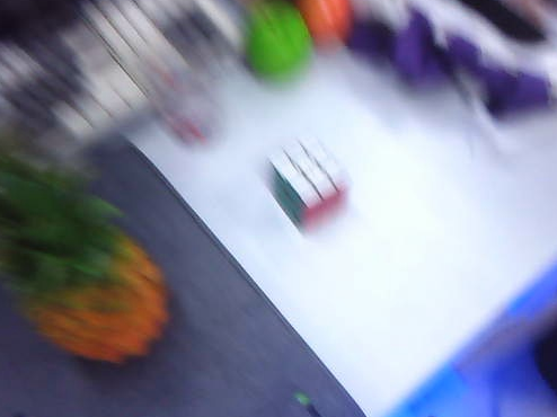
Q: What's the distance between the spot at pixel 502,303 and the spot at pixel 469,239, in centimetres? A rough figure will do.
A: 7 centimetres
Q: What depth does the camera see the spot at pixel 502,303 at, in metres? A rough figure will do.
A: 0.50 metres
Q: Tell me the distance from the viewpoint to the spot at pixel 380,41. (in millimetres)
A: 644 millimetres
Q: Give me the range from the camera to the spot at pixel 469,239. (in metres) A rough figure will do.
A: 0.54 metres
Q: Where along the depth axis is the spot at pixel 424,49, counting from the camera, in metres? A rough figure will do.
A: 0.60 metres
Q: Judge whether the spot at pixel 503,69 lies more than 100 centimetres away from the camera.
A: no
